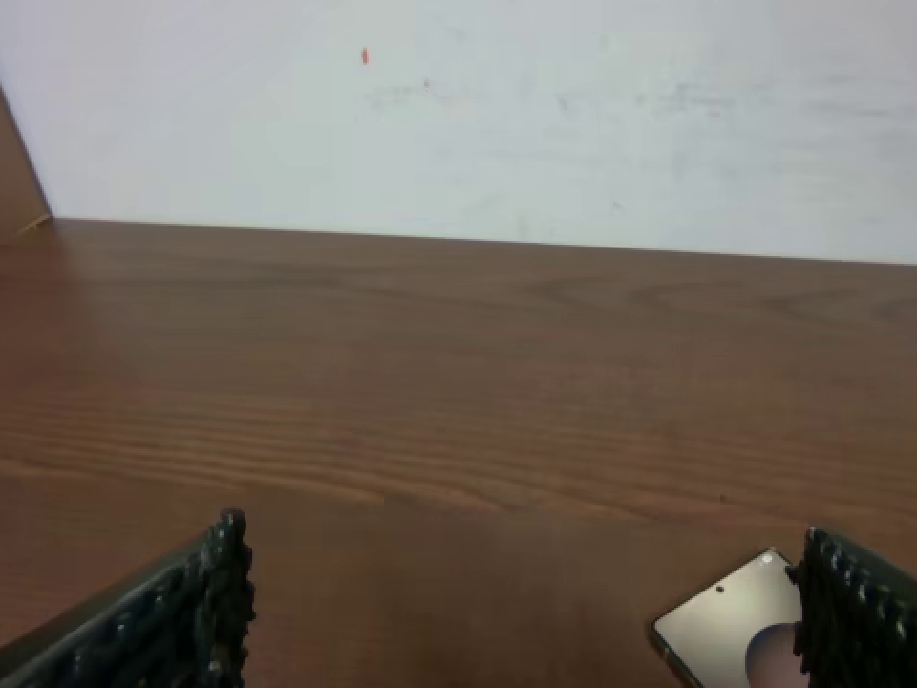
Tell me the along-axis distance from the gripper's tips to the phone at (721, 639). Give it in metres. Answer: 0.10 metres forward.
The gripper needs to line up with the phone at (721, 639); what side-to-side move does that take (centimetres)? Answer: Something like 8 centimetres to the right.
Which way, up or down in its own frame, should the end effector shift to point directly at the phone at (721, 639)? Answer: It's down.
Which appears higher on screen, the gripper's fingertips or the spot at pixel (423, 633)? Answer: In the photo, the gripper's fingertips appear higher than the spot at pixel (423, 633).
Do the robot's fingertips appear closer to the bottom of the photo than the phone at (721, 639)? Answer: No.
